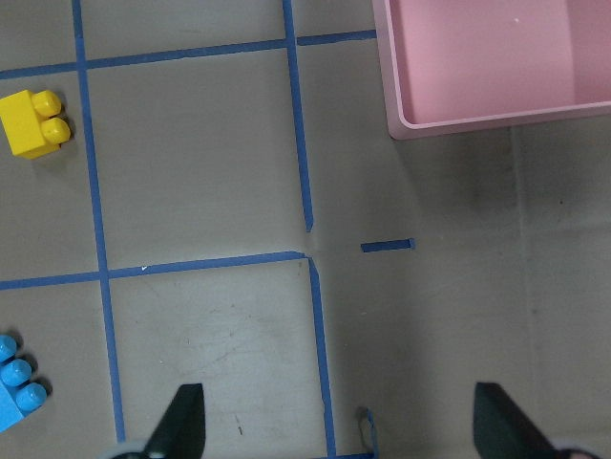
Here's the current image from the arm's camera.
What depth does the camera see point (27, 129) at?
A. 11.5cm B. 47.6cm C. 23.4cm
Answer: B. 47.6cm
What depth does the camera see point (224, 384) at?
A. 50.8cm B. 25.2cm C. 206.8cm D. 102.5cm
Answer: A. 50.8cm
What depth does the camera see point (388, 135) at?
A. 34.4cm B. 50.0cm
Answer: B. 50.0cm
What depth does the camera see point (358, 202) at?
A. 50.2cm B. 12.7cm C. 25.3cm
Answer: A. 50.2cm
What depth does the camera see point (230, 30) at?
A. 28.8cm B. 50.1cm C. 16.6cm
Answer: B. 50.1cm
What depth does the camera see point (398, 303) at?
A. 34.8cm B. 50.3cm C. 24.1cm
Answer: B. 50.3cm
